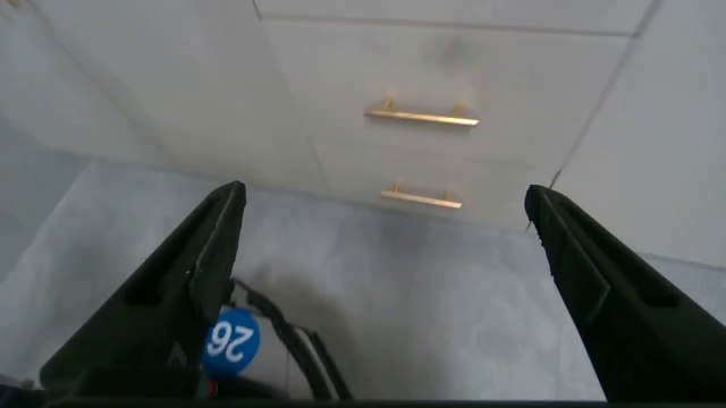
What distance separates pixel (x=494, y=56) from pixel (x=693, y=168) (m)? ~0.320 meters
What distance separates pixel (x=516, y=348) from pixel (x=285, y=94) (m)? ~0.636 meters
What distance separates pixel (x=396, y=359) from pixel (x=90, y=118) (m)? ~0.941 meters
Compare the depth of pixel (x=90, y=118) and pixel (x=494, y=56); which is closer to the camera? pixel (x=494, y=56)
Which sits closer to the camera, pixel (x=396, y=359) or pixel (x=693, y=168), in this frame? pixel (x=693, y=168)
